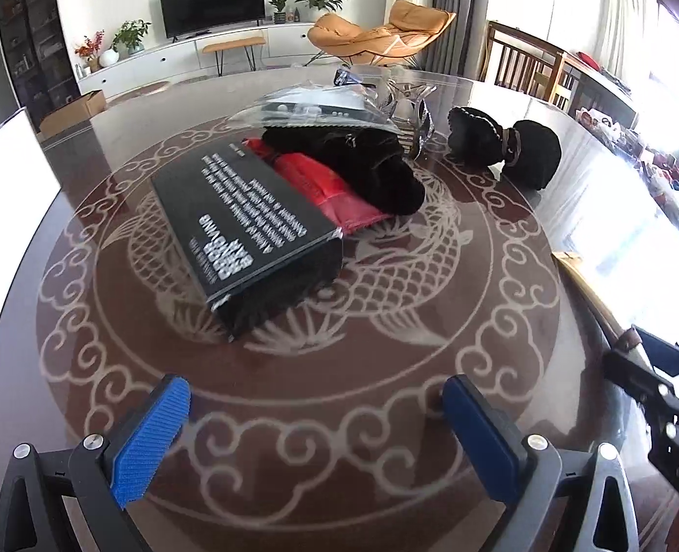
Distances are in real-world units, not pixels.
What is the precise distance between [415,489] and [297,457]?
4.7 cm

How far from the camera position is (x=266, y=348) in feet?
0.402

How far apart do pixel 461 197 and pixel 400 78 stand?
1.016ft

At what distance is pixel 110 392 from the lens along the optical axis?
0.100 m

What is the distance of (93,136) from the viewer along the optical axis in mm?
273

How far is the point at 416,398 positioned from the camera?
0.374ft

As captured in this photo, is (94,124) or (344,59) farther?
(344,59)

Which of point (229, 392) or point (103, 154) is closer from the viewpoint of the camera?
point (229, 392)

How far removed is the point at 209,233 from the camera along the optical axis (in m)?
0.113

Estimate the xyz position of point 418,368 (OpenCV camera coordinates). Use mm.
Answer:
(34, 39, 122)

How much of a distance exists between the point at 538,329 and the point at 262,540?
16.4 centimetres

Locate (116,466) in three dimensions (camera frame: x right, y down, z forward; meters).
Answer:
(-0.056, 0.048, 0.049)

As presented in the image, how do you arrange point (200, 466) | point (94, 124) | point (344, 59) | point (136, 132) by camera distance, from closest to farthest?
1. point (200, 466)
2. point (136, 132)
3. point (94, 124)
4. point (344, 59)

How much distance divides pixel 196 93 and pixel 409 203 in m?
0.358

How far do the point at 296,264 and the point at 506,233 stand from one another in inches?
5.91

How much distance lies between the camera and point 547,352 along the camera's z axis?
0.130 m

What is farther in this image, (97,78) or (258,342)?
(97,78)

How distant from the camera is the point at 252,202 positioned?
4.93 inches

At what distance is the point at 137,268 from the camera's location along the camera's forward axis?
142mm

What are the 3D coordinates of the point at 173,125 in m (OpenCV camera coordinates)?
(-0.173, -0.165, 0.259)

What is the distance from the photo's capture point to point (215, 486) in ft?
0.280

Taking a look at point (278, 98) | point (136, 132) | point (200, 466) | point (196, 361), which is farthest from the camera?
point (136, 132)

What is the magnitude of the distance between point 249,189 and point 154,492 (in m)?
0.138
